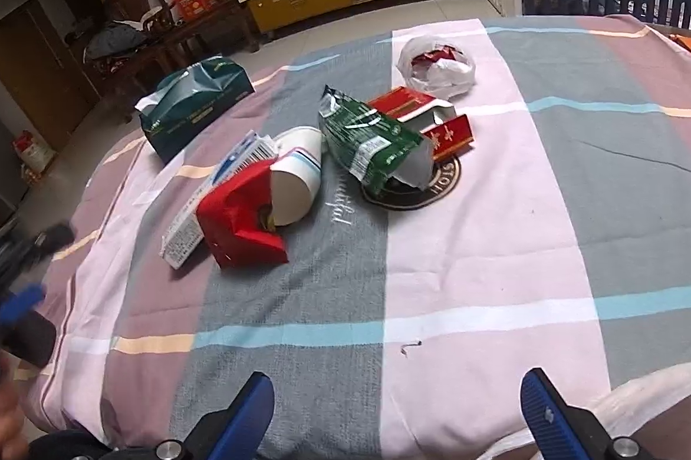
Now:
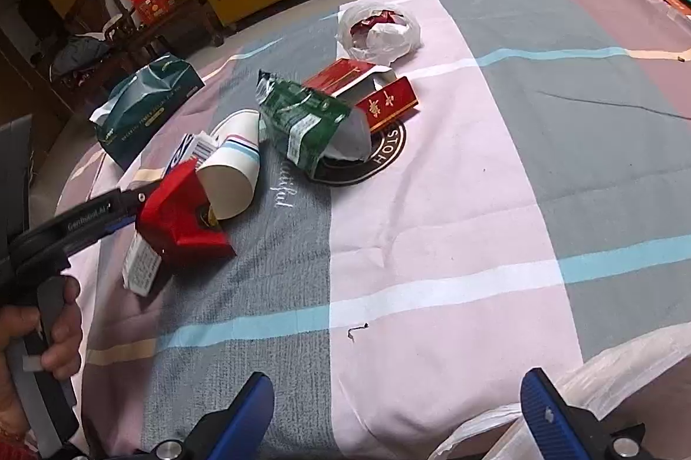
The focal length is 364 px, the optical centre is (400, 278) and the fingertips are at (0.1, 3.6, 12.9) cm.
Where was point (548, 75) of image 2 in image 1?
[590, 125]
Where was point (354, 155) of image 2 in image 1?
[414, 182]
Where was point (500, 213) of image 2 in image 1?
[546, 252]
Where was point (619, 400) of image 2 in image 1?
[641, 424]
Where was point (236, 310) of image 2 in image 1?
[287, 317]
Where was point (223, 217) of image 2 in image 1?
[280, 223]
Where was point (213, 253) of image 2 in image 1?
[265, 257]
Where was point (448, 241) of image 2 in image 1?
[500, 272]
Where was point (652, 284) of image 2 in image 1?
[673, 325]
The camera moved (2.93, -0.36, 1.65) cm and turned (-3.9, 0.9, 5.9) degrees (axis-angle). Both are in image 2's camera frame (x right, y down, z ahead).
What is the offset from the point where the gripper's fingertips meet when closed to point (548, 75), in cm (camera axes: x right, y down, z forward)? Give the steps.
Match in image 1: (590, 125)
Lens distortion: too large to triangulate
Depth ≈ 24.7 cm
Right of the camera ≈ 12.1 cm
Down from the camera ≈ -16.7 cm
From the fingertips = (right, down, depth) − fingertips = (12.1, -16.7, 24.7) − (0.1, 3.6, 12.9) = (12.0, -20.3, 11.8) cm
Between the fingers? no
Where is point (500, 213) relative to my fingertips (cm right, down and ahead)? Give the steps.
Match in image 1: (546, 252)
Lens distortion: too large to triangulate
Depth ≈ 20.3 cm
Right of the camera ≈ 5.8 cm
Down from the camera ≈ -3.8 cm
From the fingertips = (right, down, depth) − fingertips = (5.8, -3.8, 20.3) − (0.1, 3.6, 12.9) = (5.7, -7.4, 7.4) cm
Between the fingers? no
